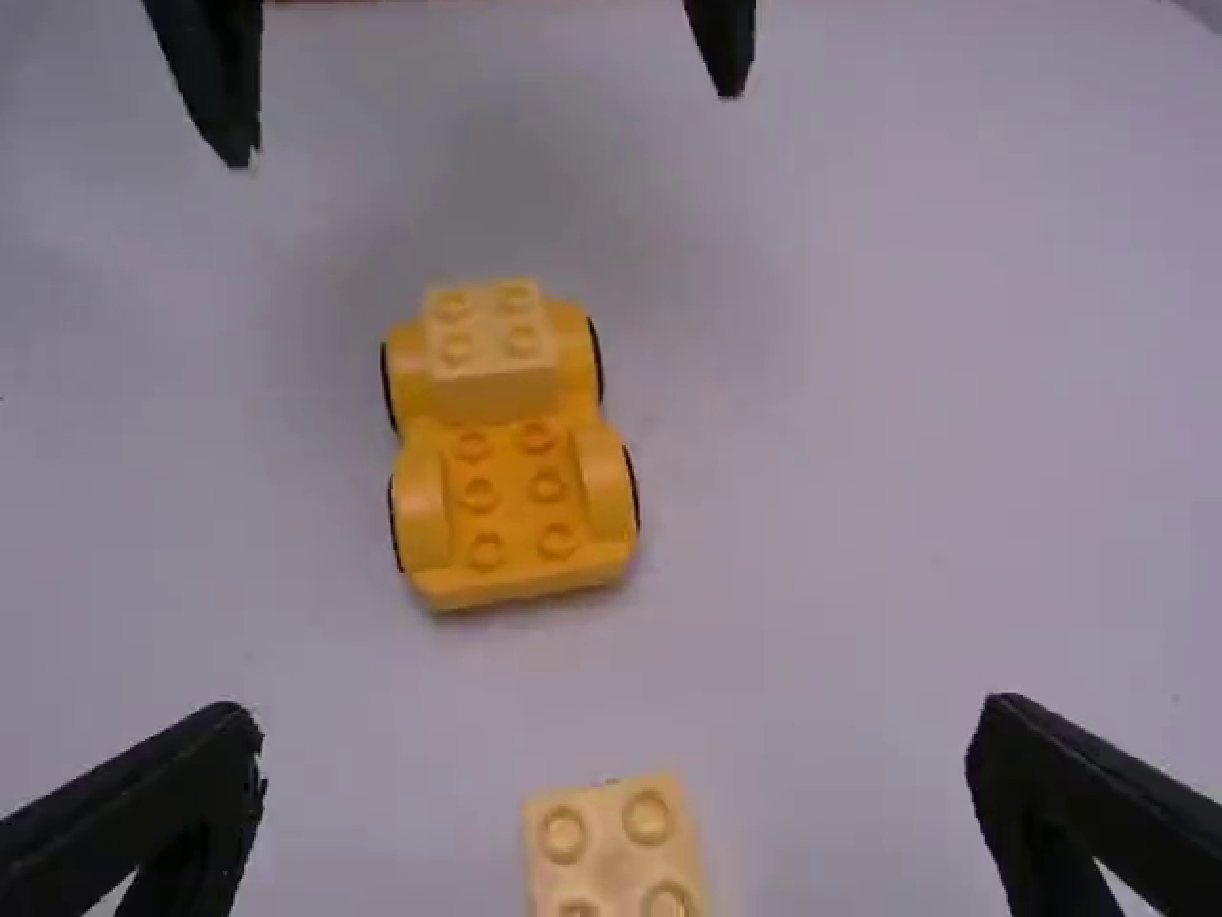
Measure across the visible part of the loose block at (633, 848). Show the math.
True size ~ 3.2 cm
Endpoints: (525, 856), (697, 844)
Apparent size = sqrt((697 - 525)**2 + (856 - 844)**2) = 172 px
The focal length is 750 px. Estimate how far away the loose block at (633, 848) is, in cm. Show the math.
Depth = focal length * true size / apparent size = 750 * 3.2 / 172 = 14.0 cm
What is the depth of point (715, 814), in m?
0.16
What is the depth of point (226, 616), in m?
0.19
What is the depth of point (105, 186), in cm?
29.4
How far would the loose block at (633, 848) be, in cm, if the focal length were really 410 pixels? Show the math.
Depth = focal length * true size / apparent size = 410 * 3.2 / 172 = 7.6 cm
